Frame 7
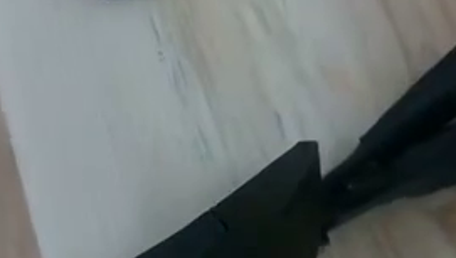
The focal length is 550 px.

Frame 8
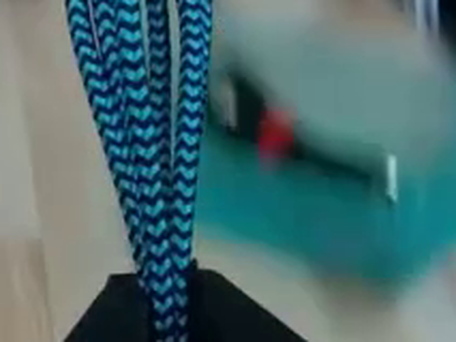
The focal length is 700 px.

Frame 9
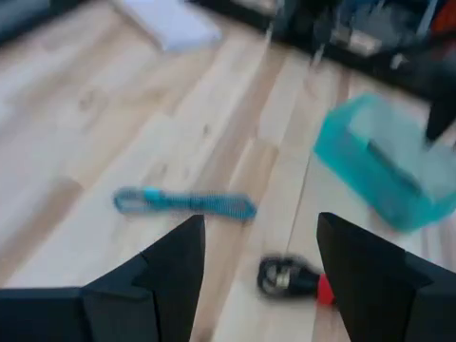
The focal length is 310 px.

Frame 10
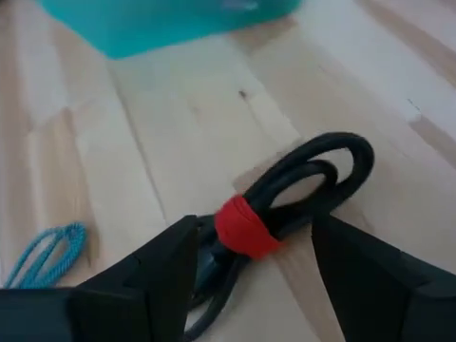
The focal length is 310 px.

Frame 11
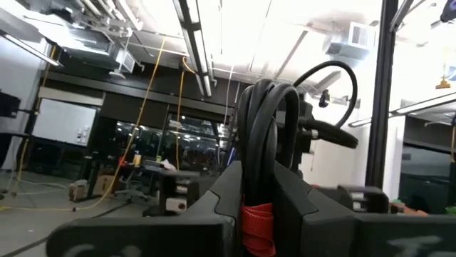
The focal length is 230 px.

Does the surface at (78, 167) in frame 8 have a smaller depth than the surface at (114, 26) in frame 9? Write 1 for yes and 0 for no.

1

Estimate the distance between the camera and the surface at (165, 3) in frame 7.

Roughly 5.5 in

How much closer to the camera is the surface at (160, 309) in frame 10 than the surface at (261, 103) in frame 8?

13.1 in

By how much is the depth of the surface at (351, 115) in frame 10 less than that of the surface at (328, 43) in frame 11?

107.8 in

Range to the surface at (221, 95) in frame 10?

Roughly 8.0 in

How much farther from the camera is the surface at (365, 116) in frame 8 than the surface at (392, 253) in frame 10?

13.7 in

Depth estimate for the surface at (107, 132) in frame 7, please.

Roughly 5.7 in

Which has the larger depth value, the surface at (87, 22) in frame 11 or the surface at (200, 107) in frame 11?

The surface at (200, 107) in frame 11

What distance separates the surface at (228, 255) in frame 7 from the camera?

Roughly 2.6 in

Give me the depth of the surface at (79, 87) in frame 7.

Roughly 5.8 in

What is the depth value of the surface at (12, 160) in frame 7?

Roughly 6.0 in

